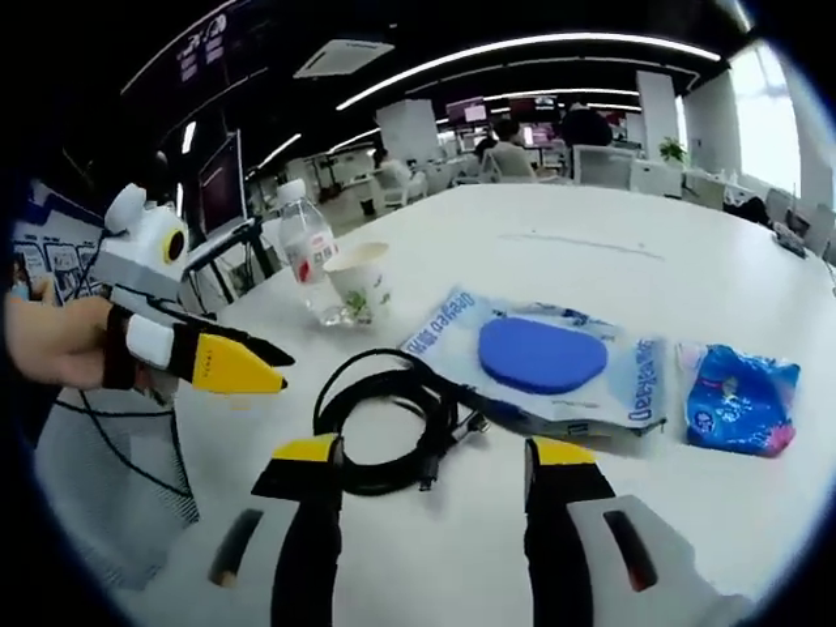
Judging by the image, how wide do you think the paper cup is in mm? 53 millimeters
